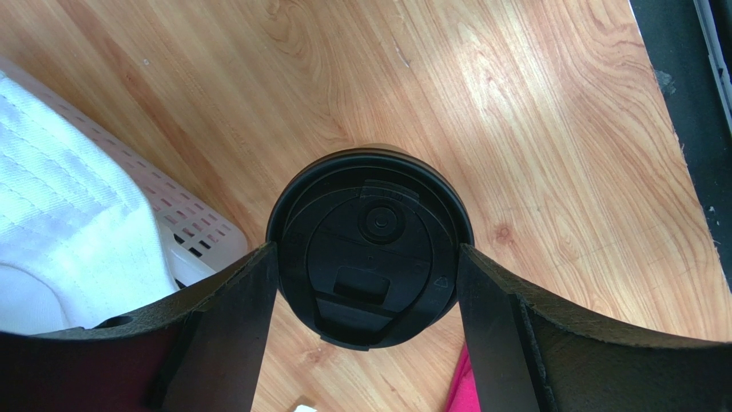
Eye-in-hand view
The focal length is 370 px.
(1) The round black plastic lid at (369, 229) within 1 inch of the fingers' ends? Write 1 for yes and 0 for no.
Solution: 1
